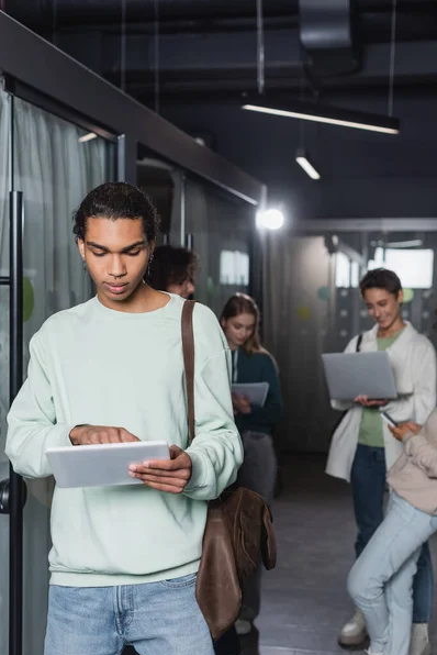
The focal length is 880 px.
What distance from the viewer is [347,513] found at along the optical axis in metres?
6.93

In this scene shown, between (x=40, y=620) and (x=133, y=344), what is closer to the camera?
(x=133, y=344)

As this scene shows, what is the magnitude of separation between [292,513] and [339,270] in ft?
11.5

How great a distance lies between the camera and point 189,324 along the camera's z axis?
181 centimetres

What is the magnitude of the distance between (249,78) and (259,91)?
0.71 feet

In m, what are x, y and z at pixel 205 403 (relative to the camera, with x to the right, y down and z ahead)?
(-0.03, 0.16, 1.81)

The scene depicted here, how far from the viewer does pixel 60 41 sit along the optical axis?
8.05 meters

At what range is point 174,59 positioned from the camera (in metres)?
7.94

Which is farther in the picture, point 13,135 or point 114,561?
point 13,135

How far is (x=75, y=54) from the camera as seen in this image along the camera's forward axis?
7.97 m

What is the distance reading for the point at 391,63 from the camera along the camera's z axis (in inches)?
312

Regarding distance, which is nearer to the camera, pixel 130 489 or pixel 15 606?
pixel 130 489

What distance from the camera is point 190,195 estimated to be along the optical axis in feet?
18.2

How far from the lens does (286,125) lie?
9.58 meters

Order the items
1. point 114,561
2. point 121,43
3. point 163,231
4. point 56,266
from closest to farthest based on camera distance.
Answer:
point 114,561
point 56,266
point 163,231
point 121,43

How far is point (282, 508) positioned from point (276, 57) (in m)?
3.88

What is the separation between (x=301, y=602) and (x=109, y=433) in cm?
343

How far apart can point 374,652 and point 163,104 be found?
6.89 m

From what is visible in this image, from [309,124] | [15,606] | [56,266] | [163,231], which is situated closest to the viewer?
[15,606]

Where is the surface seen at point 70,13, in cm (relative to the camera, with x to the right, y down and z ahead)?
(-114, -241, 678)

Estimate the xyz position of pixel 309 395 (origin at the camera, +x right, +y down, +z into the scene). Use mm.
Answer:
(997, 743, 9702)

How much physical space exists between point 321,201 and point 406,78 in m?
1.86

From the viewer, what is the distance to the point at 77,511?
176 cm
